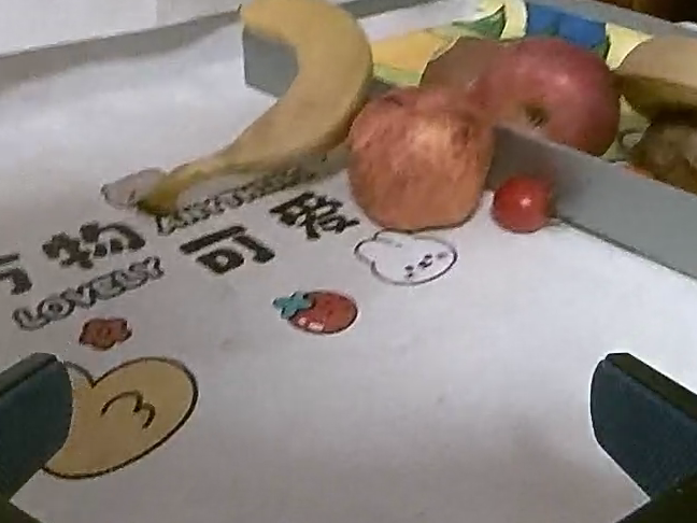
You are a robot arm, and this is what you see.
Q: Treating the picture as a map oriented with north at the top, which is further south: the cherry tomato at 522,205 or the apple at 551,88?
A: the cherry tomato
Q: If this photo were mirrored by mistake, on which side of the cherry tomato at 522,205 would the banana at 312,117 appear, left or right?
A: right
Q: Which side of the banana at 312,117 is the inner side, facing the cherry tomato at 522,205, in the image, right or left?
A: right
